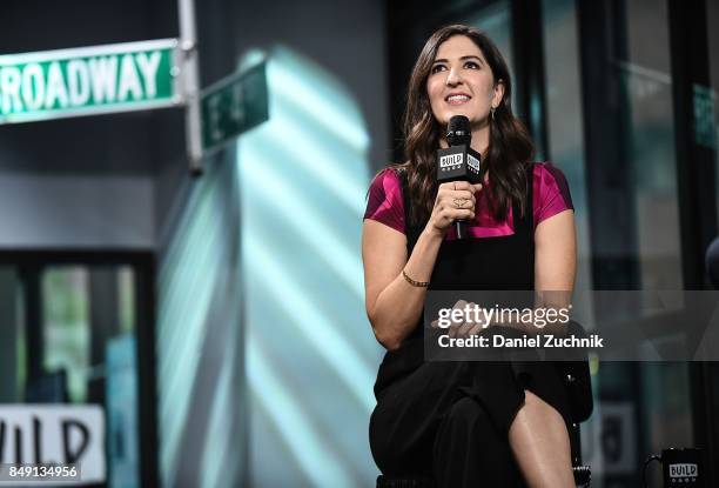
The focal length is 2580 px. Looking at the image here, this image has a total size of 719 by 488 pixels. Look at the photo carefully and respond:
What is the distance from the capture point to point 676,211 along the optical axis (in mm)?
10117

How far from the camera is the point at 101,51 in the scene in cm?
881

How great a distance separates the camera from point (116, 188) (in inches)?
581

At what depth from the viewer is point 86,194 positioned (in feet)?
47.9

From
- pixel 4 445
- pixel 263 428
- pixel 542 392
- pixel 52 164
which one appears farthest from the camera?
pixel 52 164

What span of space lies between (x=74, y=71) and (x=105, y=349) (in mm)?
7881

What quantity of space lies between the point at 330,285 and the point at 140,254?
2347mm

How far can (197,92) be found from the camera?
9.15 metres

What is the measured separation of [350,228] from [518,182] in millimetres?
7859

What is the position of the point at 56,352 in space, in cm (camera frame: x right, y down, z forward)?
(-202, 72, 1728)

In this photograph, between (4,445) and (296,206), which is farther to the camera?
(296,206)

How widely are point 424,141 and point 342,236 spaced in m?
7.66

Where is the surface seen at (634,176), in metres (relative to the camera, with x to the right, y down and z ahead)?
(1.14, -0.28, 10.68)

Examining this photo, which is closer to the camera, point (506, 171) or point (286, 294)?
point (506, 171)

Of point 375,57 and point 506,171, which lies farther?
point 375,57

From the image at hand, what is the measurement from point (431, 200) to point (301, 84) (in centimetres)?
779

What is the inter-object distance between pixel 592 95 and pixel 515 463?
6.57 metres

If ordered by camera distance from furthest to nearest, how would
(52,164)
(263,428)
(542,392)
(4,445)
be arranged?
(52,164), (263,428), (4,445), (542,392)

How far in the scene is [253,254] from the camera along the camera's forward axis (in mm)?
12414

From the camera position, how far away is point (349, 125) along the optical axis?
12953 millimetres

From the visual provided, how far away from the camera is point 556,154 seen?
1129cm

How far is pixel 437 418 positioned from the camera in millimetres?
4691

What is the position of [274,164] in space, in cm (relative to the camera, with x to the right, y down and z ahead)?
(-41, -39, 1254)
